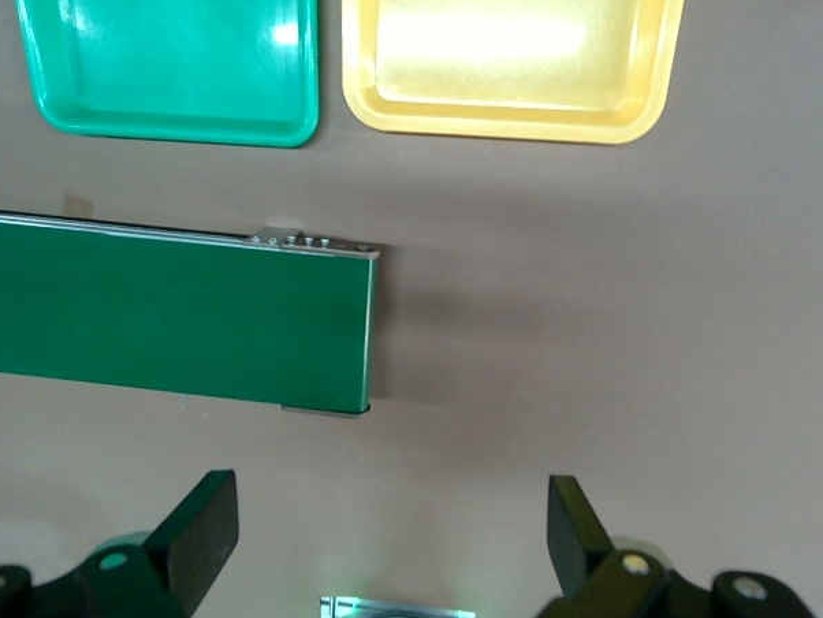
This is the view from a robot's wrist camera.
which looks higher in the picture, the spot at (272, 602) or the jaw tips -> The jaw tips
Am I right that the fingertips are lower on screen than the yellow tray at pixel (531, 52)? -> Yes
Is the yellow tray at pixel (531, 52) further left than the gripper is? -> No
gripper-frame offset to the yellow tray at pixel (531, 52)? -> 0.097 m right, then 0.230 m up, then 0.307 m forward
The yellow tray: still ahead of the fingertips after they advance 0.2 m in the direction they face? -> Yes
